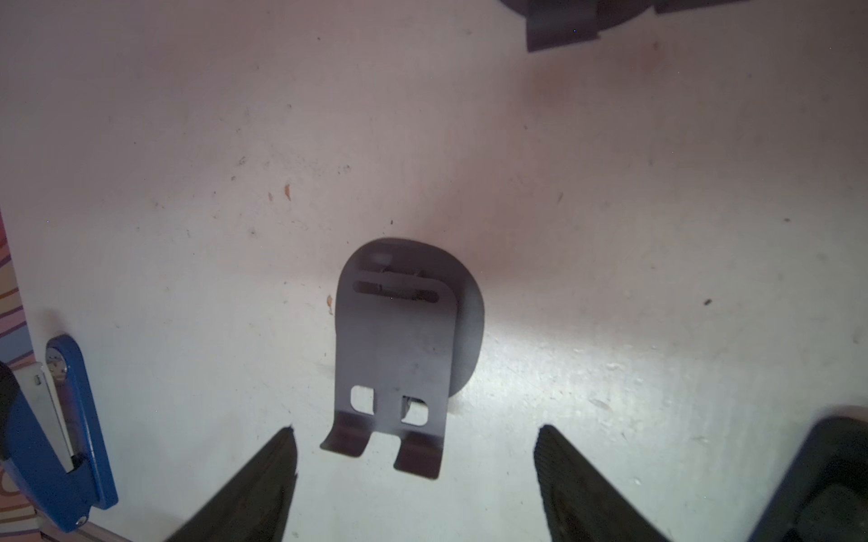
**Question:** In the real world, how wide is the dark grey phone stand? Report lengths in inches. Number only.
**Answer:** 3

